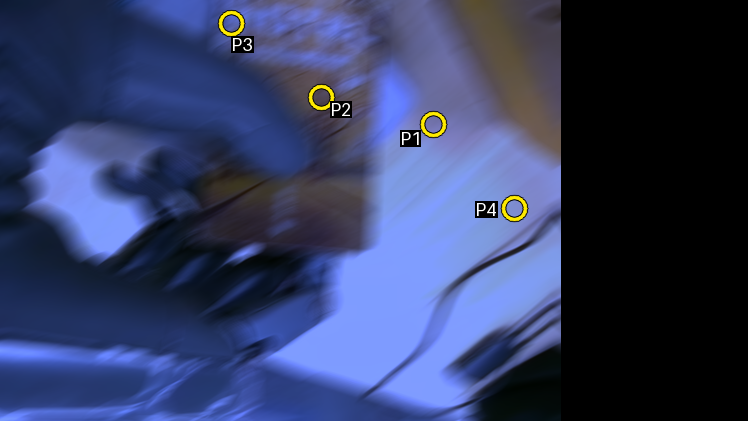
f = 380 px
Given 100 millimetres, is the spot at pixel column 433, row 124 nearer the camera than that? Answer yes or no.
No
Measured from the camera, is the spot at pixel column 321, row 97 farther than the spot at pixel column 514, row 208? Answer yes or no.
No
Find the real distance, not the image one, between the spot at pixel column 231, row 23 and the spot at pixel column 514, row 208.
About 248 millimetres
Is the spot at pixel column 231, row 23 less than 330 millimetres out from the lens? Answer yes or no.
Yes
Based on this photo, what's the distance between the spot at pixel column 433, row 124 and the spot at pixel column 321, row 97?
About 116 millimetres
